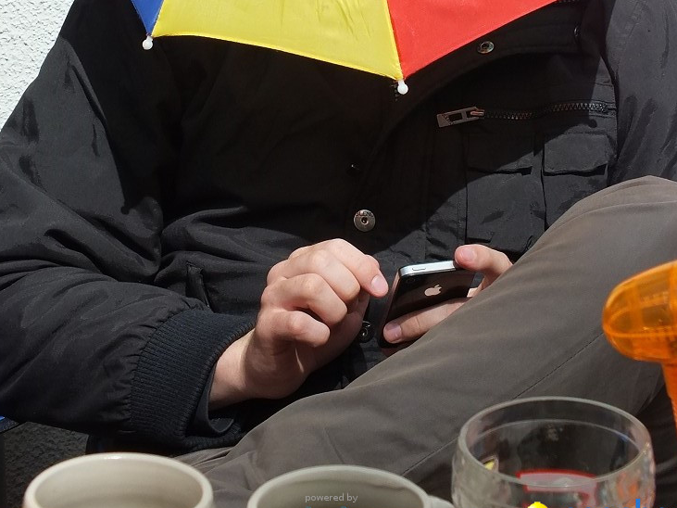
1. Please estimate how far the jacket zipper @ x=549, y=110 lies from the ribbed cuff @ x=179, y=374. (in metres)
0.37 m
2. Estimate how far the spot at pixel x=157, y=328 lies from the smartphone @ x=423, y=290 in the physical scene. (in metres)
0.20 m
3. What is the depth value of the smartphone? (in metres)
1.33 m
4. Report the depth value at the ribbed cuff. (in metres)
1.31 m
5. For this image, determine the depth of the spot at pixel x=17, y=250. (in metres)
1.38 m
